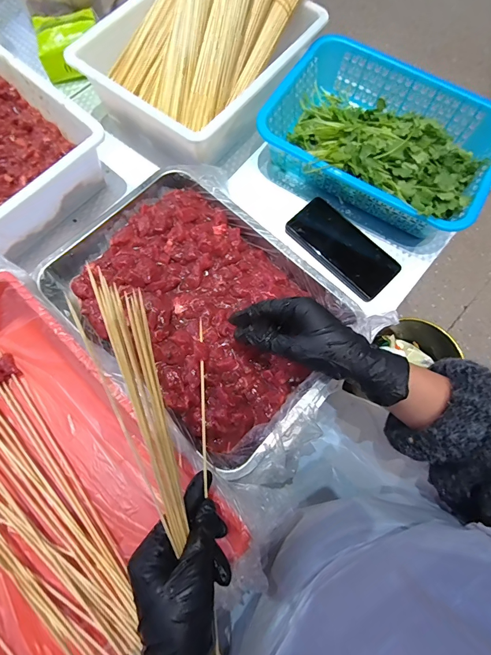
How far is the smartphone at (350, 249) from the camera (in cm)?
50.5
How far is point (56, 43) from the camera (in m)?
0.543
